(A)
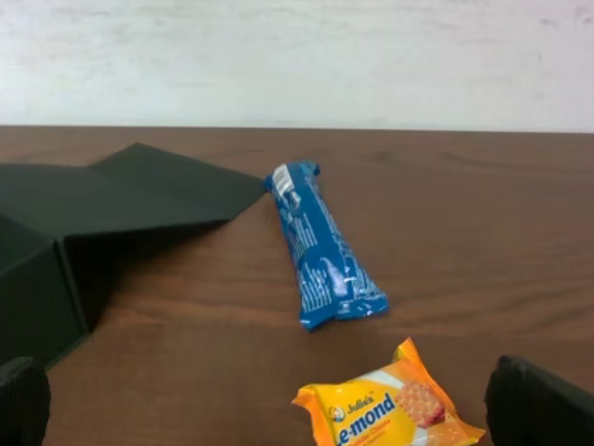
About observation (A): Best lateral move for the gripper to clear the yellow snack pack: left.
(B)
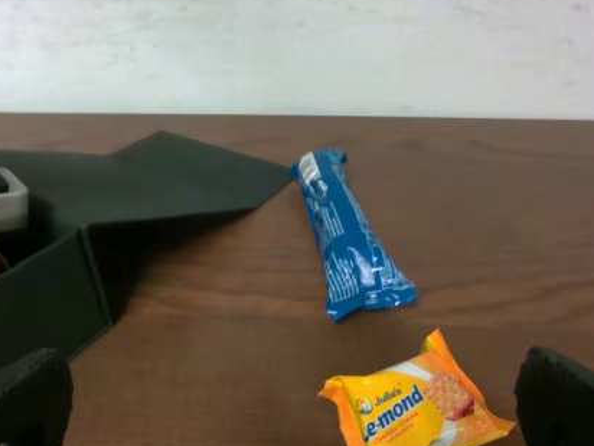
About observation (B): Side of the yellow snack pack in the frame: right.
